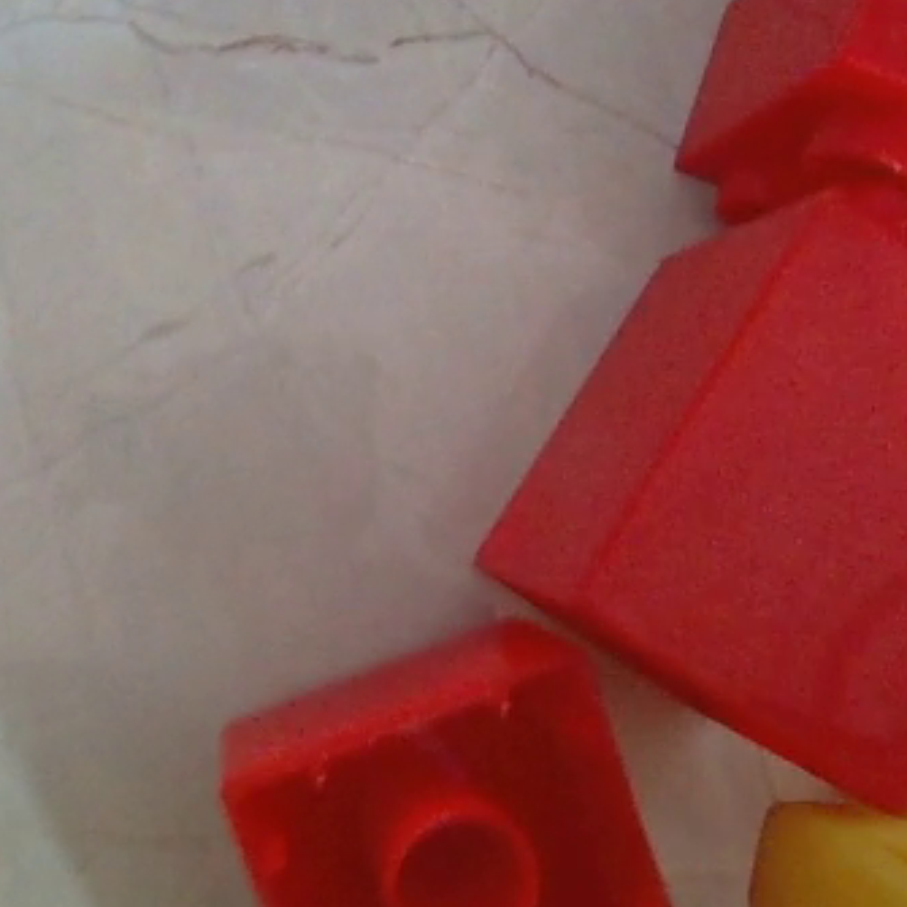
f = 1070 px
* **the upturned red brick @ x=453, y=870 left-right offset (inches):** 0.4 to the right
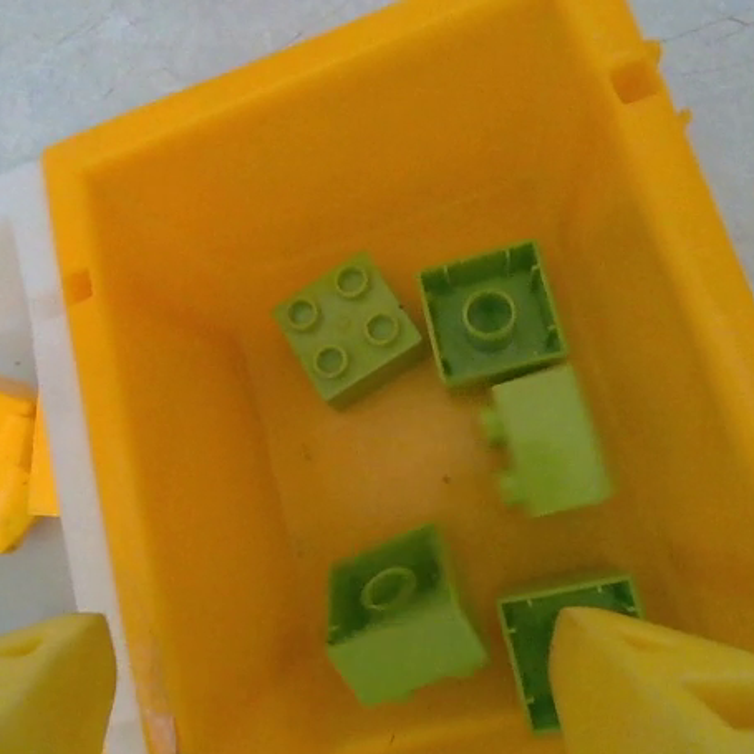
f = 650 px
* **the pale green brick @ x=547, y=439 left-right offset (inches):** 2.0 to the right
